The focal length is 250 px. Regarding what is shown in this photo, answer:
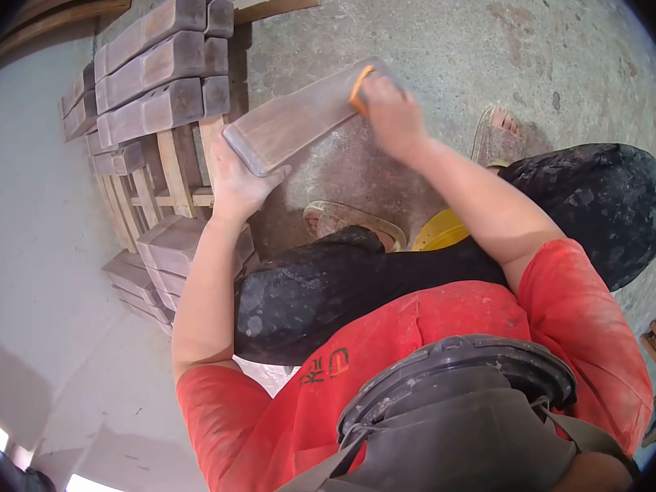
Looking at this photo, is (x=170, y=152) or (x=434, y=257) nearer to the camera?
(x=434, y=257)

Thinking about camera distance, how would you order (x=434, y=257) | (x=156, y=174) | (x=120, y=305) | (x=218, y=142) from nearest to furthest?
(x=218, y=142) → (x=434, y=257) → (x=156, y=174) → (x=120, y=305)

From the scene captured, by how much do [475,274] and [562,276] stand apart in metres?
0.17

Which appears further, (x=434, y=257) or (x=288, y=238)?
(x=288, y=238)

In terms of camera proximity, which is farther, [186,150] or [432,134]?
[186,150]

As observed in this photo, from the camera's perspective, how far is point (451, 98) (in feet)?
1.30

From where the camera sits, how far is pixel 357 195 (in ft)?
1.89

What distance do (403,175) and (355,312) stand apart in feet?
1.11

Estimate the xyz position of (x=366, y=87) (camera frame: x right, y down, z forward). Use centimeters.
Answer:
(5.8, -23.7, 32.2)

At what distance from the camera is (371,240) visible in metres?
0.50

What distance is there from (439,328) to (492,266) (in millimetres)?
190

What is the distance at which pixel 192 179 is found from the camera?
2.242 feet

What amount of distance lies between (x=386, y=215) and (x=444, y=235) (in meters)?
0.15

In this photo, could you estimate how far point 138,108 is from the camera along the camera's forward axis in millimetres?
303

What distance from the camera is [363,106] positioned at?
32.2cm

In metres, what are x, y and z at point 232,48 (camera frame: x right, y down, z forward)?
(-0.232, -0.485, 0.441)

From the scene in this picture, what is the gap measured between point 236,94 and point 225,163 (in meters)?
0.36

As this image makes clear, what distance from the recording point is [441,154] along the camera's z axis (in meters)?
0.28

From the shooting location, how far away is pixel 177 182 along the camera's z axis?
1.875ft

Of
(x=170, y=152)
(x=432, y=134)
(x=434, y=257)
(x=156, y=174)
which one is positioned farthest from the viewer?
(x=156, y=174)

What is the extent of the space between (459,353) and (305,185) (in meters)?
0.56

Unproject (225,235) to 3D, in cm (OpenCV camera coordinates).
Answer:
(-12.2, -1.3, 28.2)

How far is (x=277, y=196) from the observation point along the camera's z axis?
0.64m
